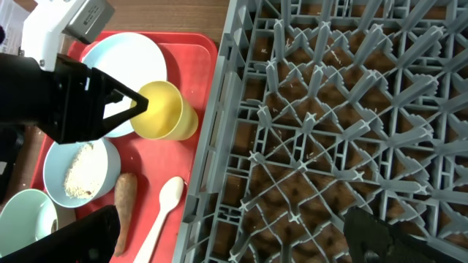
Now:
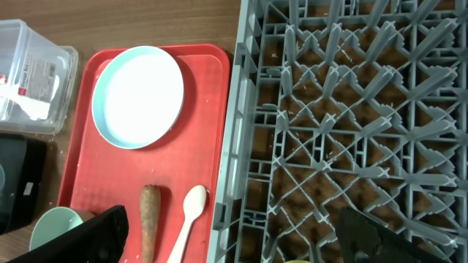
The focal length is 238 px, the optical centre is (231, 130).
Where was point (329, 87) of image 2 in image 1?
[314, 86]
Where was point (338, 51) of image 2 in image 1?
[327, 51]
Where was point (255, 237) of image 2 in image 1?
[229, 233]
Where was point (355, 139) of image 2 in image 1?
[336, 141]
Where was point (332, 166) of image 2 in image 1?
[309, 166]
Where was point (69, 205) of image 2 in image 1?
[42, 188]
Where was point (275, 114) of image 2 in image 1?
[257, 110]
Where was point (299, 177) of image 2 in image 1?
[278, 176]
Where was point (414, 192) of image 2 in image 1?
[389, 198]
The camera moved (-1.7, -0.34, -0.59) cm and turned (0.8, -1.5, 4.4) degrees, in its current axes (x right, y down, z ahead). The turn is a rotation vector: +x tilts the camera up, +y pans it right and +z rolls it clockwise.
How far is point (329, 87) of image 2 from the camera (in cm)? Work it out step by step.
Match in image 1: (314, 86)
Lens distortion: small
With the camera's turn undone = (314, 86) rotated by (-0.8, 1.5, -4.4) degrees = (317, 83)
Shift in x = 317 - 329 = -12 px
Pixels from centre = 317 - 231 = 86 px
Depth = (focal length * move right - pixels from centre * move ahead) / shift = (238 * (-1.7) - 86 * (-0.59)) / (-12) = (-404.6 - (-50.74)) / (-12) = -353.86 / (-12) = 29.5 cm
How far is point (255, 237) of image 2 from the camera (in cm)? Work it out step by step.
Match in image 1: (229, 233)
Lens distortion: small
With the camera's turn undone = (229, 233) rotated by (-0.8, 1.5, -4.4) degrees = (243, 237)
Shift in x = 243 - 255 = -12 px
Pixels from centre = 243 - 231 = 12 px
Depth = (focal length * move right - pixels from centre * move ahead) / shift = (238 * (-1.7) - 12 * (-0.59)) / (-12) = (-404.6 - (-7.08)) / (-12) = -397.52 / (-12) = 33.1 cm
